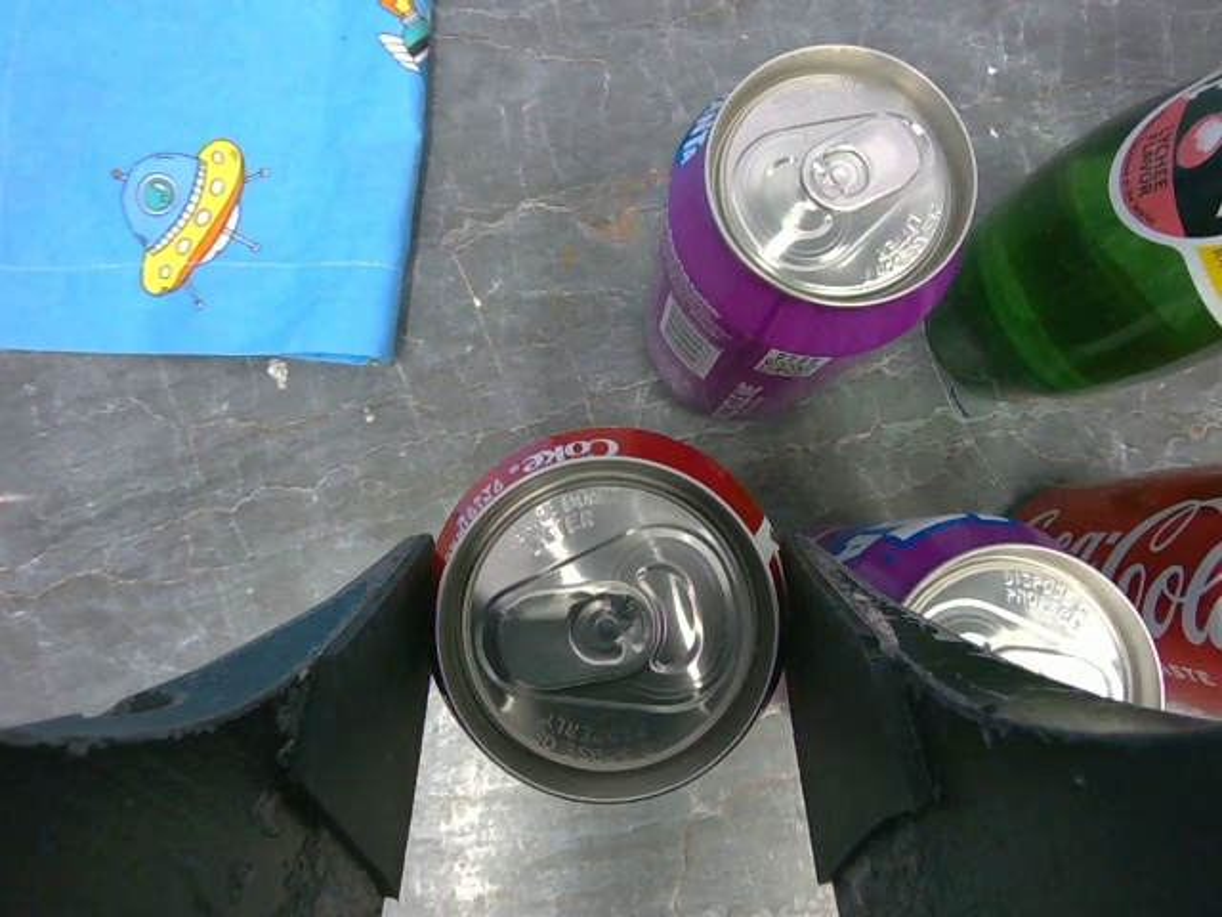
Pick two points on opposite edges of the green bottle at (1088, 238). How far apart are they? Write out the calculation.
Actual size ≈ 5.9 cm
Edges: (1052, 159), (1150, 370)
Apparent size = √((1150 − 1052)² + (370 − 159)²) = 233 px
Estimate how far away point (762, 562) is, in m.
0.120
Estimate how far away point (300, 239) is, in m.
0.245
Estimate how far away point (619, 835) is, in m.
0.236
